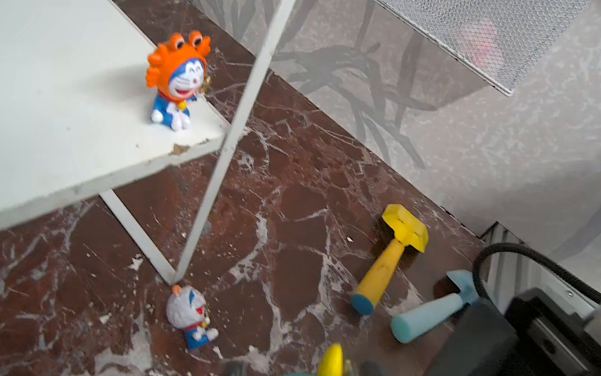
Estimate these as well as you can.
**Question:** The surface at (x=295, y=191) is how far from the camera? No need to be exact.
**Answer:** about 49 cm

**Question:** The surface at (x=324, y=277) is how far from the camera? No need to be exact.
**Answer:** about 42 cm

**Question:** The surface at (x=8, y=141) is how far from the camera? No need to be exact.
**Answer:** about 17 cm

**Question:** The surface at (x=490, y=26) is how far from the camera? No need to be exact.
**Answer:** about 46 cm

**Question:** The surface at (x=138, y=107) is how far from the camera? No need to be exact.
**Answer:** about 22 cm

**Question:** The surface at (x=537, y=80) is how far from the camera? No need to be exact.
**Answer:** about 54 cm

